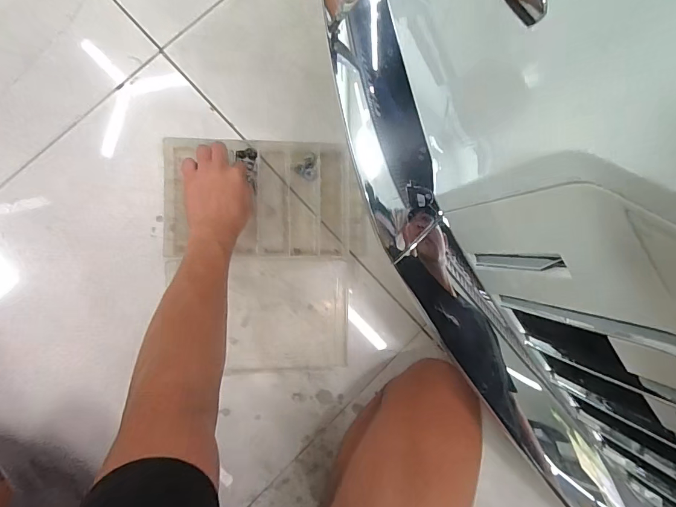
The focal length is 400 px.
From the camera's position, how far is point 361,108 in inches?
17.35

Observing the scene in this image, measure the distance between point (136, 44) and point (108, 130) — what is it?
0.448ft

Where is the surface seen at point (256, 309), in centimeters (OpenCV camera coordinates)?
(-12.7, 8.8, 62.4)

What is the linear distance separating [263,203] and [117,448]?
404 millimetres

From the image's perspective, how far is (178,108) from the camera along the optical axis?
1.979 ft

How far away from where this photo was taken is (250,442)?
0.62 m

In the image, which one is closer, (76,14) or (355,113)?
(355,113)

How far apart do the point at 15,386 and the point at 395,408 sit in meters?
0.55

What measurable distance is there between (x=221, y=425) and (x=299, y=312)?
0.677 ft

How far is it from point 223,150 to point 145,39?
22.8 cm

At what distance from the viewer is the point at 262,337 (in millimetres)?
628

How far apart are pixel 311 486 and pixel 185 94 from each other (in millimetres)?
641

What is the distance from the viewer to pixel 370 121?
0.45 m

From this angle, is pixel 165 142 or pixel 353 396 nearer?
pixel 165 142

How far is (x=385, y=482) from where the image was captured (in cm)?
44.6

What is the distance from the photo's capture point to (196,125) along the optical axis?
604 mm

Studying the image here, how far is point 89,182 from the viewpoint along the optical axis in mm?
605

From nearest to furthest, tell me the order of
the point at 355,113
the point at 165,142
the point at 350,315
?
the point at 355,113
the point at 165,142
the point at 350,315

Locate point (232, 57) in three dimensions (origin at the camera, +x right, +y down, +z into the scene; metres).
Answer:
(-0.162, -0.301, 0.616)

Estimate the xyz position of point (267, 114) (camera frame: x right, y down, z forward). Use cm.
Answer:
(-11.3, -22.2, 64.5)

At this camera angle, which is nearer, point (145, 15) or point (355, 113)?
point (355, 113)

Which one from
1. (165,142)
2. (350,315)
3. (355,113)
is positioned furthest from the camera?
(350,315)

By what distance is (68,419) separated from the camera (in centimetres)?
61.6
